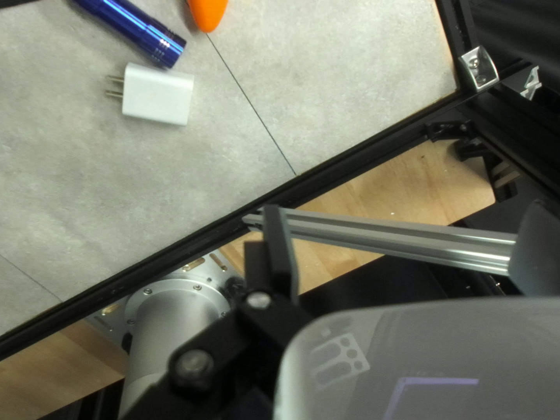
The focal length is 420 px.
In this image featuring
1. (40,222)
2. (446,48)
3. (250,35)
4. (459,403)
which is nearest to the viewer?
(459,403)

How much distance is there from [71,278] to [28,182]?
122mm

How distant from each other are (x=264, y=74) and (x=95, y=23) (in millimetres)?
135

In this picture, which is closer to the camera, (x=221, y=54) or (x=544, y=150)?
(x=544, y=150)

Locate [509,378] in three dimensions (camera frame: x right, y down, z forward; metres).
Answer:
(0.037, 0.027, 0.070)

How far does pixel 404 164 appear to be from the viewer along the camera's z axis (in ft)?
1.375

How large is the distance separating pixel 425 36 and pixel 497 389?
0.338m

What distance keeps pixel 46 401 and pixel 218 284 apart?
0.317 metres

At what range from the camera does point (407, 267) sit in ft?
1.882

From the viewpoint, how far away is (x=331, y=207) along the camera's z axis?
435 millimetres

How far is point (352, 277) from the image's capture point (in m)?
0.570

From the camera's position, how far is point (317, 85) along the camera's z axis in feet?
1.180

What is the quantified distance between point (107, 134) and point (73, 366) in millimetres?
337

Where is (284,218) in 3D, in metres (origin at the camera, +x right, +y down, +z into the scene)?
(0.001, 0.003, 0.136)

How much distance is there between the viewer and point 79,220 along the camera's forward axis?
0.402 m

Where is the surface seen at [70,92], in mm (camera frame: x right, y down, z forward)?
(-172, -97, 333)

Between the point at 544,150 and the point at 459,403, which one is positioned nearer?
the point at 459,403

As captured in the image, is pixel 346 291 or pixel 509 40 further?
pixel 346 291

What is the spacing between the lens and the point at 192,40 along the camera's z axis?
0.325m

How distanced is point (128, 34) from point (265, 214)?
0.235m

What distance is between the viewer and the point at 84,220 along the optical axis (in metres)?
0.403

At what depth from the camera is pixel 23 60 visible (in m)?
0.315

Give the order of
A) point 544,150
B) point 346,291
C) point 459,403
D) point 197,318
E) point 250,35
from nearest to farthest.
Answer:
point 459,403 → point 544,150 → point 250,35 → point 197,318 → point 346,291
